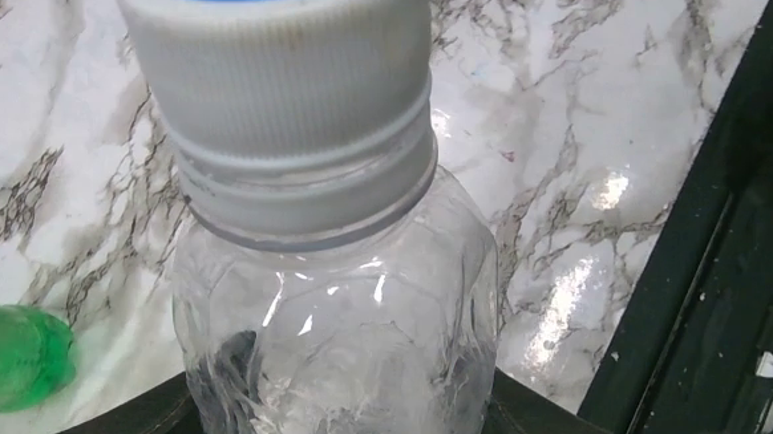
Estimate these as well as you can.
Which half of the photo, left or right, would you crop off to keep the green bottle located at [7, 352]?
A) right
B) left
A
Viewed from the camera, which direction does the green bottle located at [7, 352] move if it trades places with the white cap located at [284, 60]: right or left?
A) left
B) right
B
